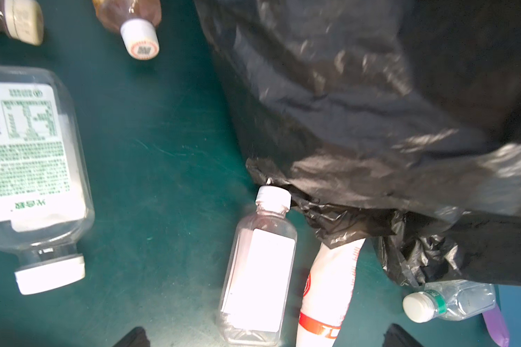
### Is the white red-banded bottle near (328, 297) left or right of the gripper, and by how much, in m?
0.075 m to the right

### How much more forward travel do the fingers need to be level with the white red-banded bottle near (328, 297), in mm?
Approx. 130 mm

